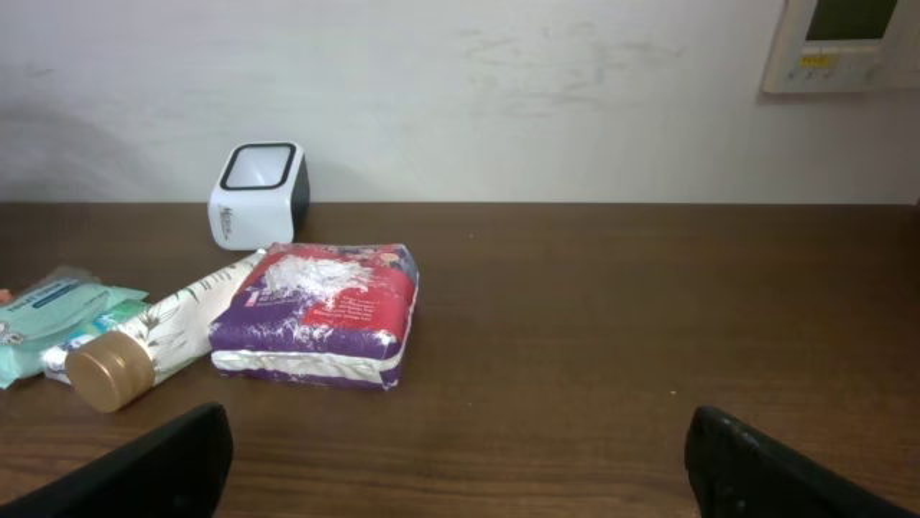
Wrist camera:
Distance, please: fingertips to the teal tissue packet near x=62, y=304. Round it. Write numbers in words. thirty-nine centimetres
